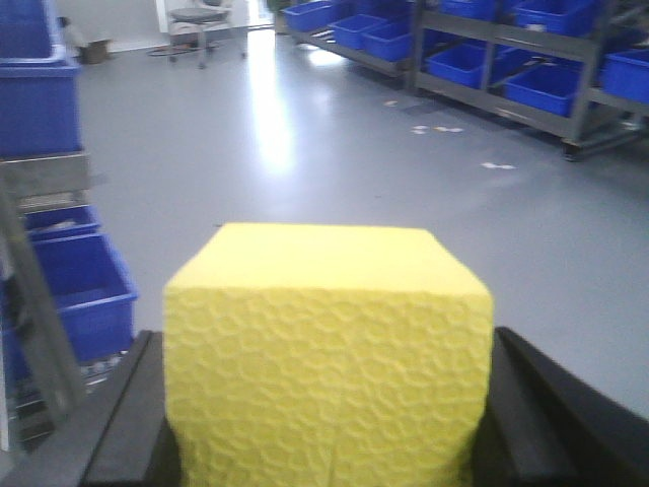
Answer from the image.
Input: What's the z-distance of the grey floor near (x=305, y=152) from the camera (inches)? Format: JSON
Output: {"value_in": 109.4}
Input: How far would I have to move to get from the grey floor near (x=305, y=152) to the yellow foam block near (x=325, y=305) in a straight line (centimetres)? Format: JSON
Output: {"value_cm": 273.3}
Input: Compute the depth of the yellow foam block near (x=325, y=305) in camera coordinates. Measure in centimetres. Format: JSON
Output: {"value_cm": 7.9}
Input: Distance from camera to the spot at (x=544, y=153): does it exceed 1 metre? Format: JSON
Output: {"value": true}
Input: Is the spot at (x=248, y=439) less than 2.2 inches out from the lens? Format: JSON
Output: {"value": false}
